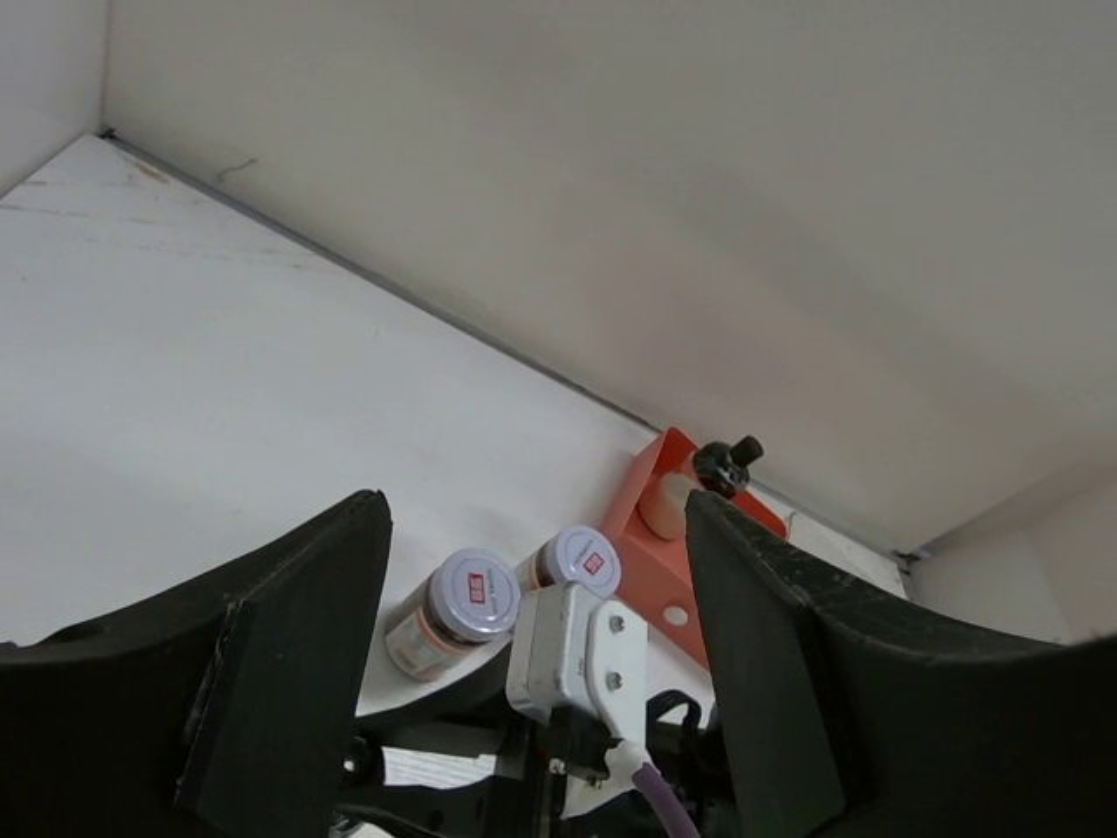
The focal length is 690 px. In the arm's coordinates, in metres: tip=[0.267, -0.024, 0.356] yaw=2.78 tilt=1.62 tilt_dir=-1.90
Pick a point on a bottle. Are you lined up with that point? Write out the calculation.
Bottle: at (463, 606)
Where the gripper would land if lowered vertically: (198, 823)
Error right in the image ≈ 0.102 m
Error up in the image ≈ 0.118 m
Image right, in the arm's axes = (cos(yaw), sin(yaw)) = (cos(2.78), sin(2.78)) = (-0.935, 0.354)
Image up, in the arm's axes = (-sin(yaw), cos(yaw)) = (-0.354, -0.935)
Move = error right · image right + error up · image up = 0.102 · (-0.935, 0.354) + 0.118 · (-0.354, -0.935) = (-0.137, -0.074) m
Goal = tip + move = (0.267, -0.024) + (-0.137, -0.074) = (0.130, -0.098) m
Length of the move = √((-0.137)² + (-0.074)²) = 0.156 m
Lined up (within 0.02 m)? 0.156 ≥ 0.02, so no
